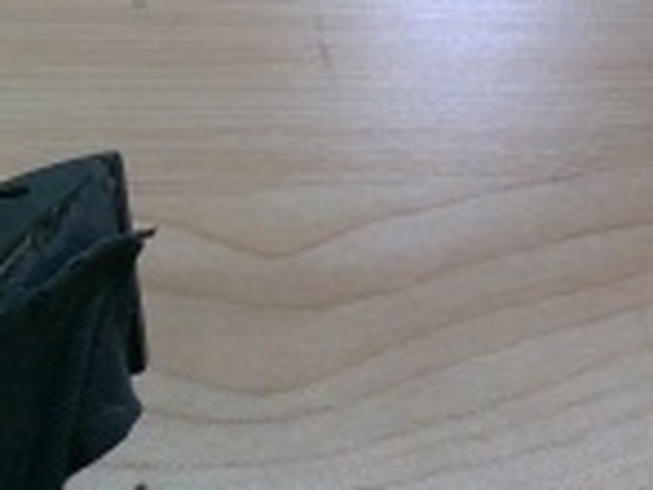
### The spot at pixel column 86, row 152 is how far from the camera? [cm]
18 cm

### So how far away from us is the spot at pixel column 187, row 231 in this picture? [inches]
6 in

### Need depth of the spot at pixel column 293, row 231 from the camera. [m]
0.16 m

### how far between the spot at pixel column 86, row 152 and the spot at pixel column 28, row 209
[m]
0.09 m

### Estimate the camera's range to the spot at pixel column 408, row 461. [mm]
138 mm

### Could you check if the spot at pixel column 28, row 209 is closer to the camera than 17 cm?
yes

